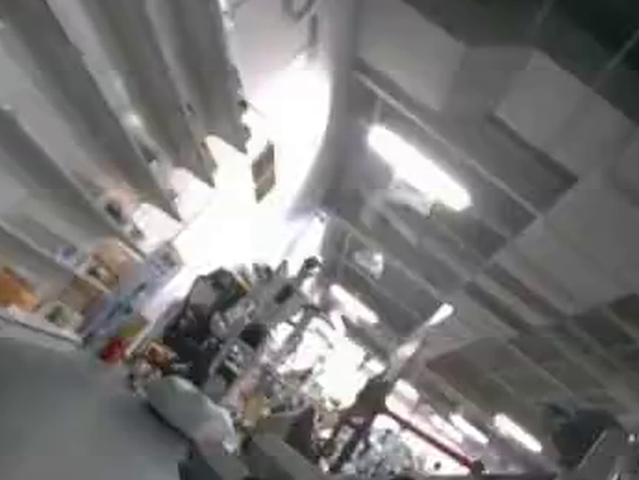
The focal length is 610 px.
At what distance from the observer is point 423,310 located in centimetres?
914.1

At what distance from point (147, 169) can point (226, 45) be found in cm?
74.9

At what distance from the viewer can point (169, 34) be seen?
9.878ft

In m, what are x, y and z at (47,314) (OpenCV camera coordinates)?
(-1.528, 0.428, 3.645)

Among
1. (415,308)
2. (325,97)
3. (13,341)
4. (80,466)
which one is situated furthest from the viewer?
(415,308)

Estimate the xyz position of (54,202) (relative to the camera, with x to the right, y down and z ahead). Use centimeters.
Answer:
(-123.7, -16.9, 306.1)

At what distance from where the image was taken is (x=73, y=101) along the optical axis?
105.98 inches

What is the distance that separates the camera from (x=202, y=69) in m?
3.25

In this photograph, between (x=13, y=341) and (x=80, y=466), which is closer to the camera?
(x=80, y=466)

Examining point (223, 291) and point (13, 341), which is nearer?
point (13, 341)

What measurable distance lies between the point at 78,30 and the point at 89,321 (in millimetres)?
2254

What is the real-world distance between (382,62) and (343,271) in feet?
15.15

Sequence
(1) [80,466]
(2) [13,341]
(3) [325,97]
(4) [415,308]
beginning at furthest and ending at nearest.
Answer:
(4) [415,308] → (3) [325,97] → (2) [13,341] → (1) [80,466]

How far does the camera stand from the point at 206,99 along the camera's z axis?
11.767ft

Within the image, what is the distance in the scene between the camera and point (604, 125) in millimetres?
4119

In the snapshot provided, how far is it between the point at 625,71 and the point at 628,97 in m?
0.19

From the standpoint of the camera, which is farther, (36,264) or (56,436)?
(36,264)

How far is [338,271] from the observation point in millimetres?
9459

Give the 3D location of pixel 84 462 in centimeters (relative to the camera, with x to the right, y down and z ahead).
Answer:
(-82.2, 78.8, 221.7)

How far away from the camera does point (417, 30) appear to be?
15.147 ft

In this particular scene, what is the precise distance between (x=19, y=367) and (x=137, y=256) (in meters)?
1.45

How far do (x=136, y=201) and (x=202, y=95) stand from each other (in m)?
0.77

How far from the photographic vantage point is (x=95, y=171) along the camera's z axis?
10.566ft
